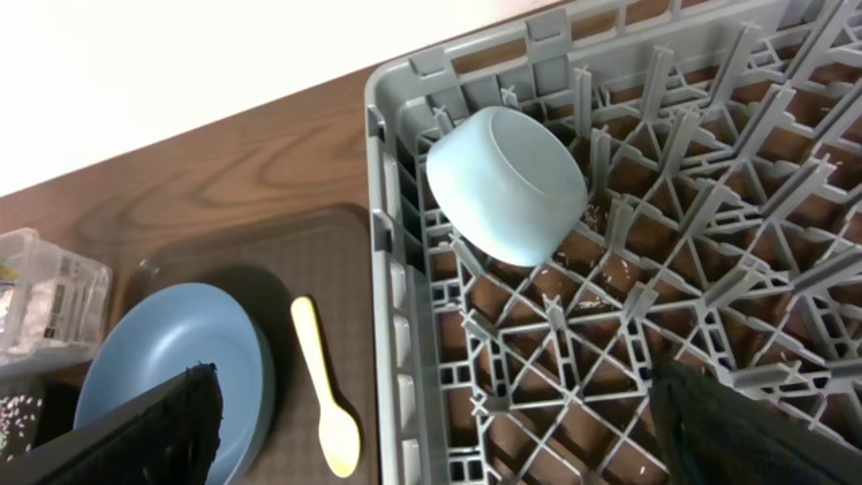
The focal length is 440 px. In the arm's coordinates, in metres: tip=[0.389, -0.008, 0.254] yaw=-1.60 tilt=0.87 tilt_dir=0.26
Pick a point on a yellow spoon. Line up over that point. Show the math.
Yellow spoon: at (337, 430)
Where the gripper would land: (540, 417)
Gap right in the image ~ -0.162 m
Gap up in the image ~ -0.010 m
Image right, in the arm's axes = (cos(yaw), sin(yaw)) = (cos(-1.60), sin(-1.60)) = (-0.029, -1.000)
Image up, in the arm's axes = (-sin(yaw), cos(yaw)) = (1.000, -0.029)
Move = gap right * image right + gap up * image up = -0.162 * (-0.029, -1.000) + (-0.010) * (1.000, -0.029) = (-0.005, 0.162) m
New position = tip + move = (0.389, -0.008) + (-0.005, 0.162) = (0.384, 0.154) m
Distance to move = sqrt((-0.005)**2 + 0.162**2) = 0.162 m
Lined up before moving (within 0.02 m)? 0.162 >= 0.02, so no
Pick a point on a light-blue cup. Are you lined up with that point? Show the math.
Light-blue cup: at (507, 183)
Where the gripper would land: (540, 417)
Gap right in the image ~ 0.002 m
Gap up in the image ~ 0.137 m
Image right, in the arm's axes = (cos(yaw), sin(yaw)) = (cos(-1.60), sin(-1.60)) = (-0.029, -1.000)
Image up, in the arm's axes = (-sin(yaw), cos(yaw)) = (1.000, -0.029)
Move = gap right * image right + gap up * image up = 0.002 * (-0.029, -1.000) + 0.137 * (1.000, -0.029) = (0.137, -0.006) m
New position = tip + move = (0.389, -0.008) + (0.137, -0.006) = (0.526, -0.014) m
Distance to move = sqrt(0.137**2 + (-0.006)**2) = 0.137 m
Lined up (within 0.02 m)? 0.137 >= 0.02, so no
